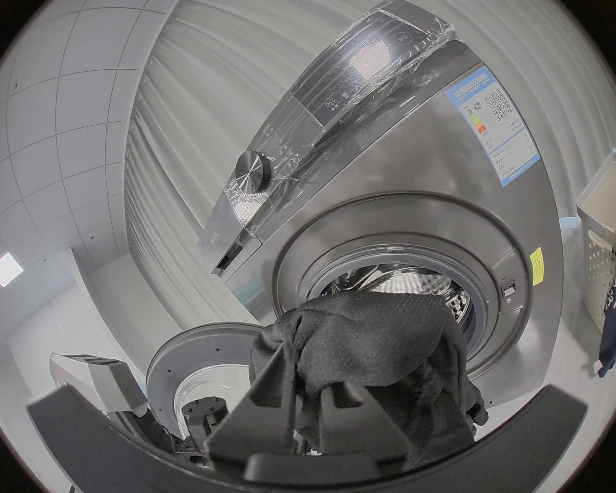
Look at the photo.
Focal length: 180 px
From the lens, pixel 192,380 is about 26.6 centimetres away.
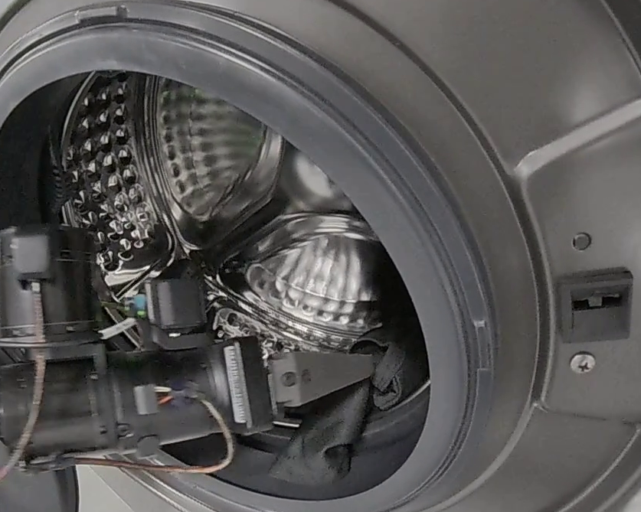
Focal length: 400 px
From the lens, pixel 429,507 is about 18.5 centimetres away.
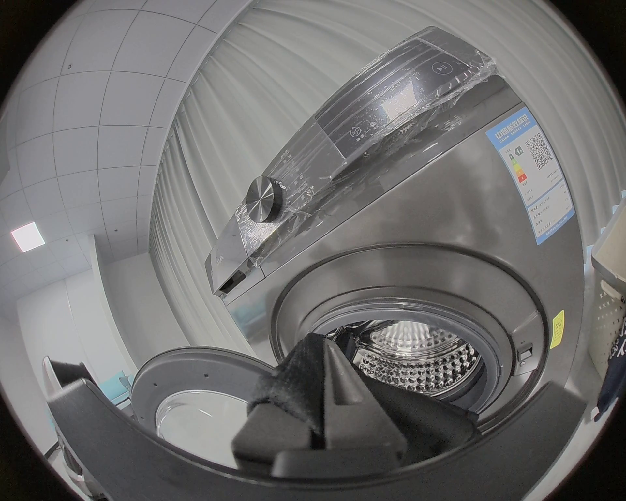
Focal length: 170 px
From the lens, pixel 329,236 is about 18.2 centimetres away.
